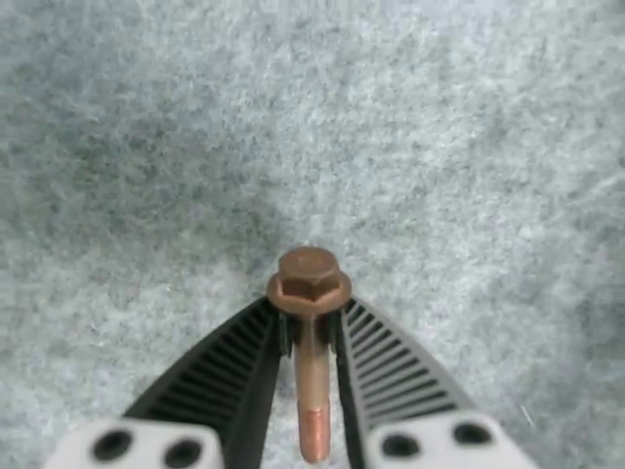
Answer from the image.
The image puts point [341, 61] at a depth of 14.8 centimetres.
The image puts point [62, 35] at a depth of 14.6 centimetres.
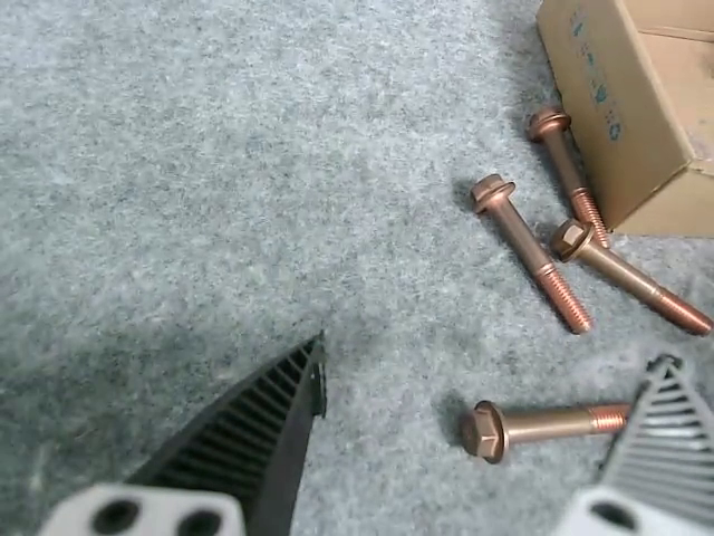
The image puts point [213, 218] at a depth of 19.0 centimetres.
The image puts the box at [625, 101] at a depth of 21.6 centimetres.
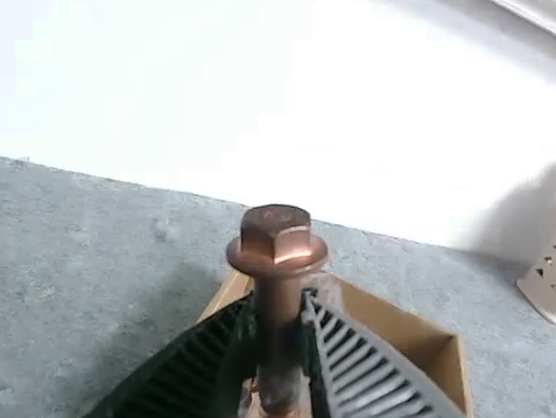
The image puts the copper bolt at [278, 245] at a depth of 11.1 centimetres.
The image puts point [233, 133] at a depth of 48.2 centimetres.
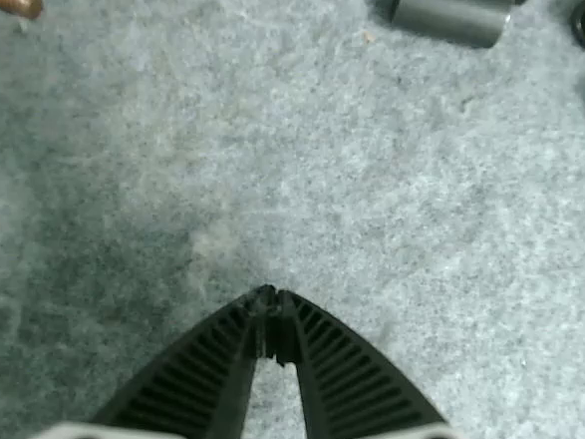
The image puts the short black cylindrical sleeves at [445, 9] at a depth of 14.0 centimetres.
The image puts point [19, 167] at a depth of 14.3 centimetres.
